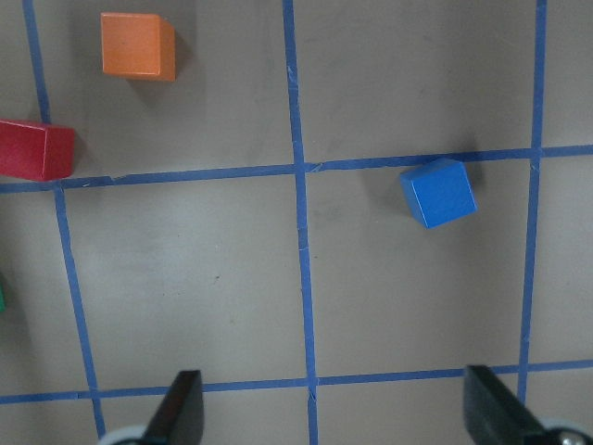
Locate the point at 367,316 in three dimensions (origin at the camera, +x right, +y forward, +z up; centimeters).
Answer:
(7.5, 46.3, -10.0)

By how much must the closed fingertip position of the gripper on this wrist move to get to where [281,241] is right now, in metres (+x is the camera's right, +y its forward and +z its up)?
(-0.029, 0.284, 0.040)

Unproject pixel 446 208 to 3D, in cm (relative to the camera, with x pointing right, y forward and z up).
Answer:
(13.3, 38.5, 1.4)

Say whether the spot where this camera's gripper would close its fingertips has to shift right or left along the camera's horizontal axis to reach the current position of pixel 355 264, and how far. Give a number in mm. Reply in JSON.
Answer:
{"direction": "right", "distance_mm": 48}

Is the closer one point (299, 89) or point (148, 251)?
point (299, 89)

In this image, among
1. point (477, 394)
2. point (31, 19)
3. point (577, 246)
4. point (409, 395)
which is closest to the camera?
point (477, 394)

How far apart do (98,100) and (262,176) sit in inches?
6.81

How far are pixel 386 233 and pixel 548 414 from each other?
293 millimetres

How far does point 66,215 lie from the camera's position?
437 millimetres

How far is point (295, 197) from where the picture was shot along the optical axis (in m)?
0.434

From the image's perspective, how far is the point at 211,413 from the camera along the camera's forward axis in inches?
19.24

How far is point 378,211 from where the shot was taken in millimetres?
438

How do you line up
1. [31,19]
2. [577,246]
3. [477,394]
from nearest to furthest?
1. [477,394]
2. [31,19]
3. [577,246]

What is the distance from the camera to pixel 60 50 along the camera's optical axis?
403mm

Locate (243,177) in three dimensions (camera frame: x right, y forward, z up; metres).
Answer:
(-0.054, 0.430, 0.046)

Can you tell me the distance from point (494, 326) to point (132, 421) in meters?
0.416

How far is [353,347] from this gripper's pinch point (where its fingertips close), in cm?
32.4

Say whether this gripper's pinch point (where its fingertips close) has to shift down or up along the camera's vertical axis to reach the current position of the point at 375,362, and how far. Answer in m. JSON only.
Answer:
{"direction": "down", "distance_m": 0.096}

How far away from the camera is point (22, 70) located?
1.338ft

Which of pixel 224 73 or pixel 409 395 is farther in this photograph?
pixel 409 395

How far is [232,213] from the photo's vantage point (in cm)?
43.8

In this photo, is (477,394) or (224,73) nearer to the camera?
(477,394)

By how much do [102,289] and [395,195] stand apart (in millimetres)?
321

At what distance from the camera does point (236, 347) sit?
47.0 cm

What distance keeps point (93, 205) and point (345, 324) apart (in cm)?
29.0

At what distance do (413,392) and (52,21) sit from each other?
529 millimetres

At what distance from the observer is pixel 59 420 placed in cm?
48.5
